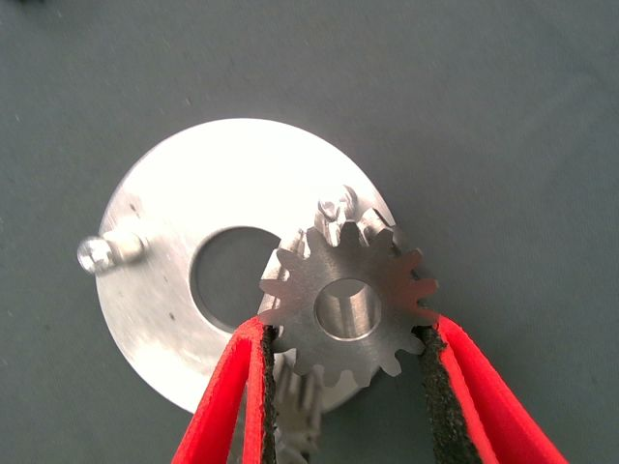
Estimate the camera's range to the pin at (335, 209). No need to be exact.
5 in.
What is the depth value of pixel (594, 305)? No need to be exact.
6 in.
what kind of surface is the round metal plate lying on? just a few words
a plain dark grey surface
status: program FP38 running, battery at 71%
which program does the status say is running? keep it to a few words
program FP38
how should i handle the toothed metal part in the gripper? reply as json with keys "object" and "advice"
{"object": "metal gear", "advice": "keep a firm, level grip on its outer edge and lower it gently so the teeth don't get knocked"}
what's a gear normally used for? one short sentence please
it passes turning motion from one part of a machine to another.
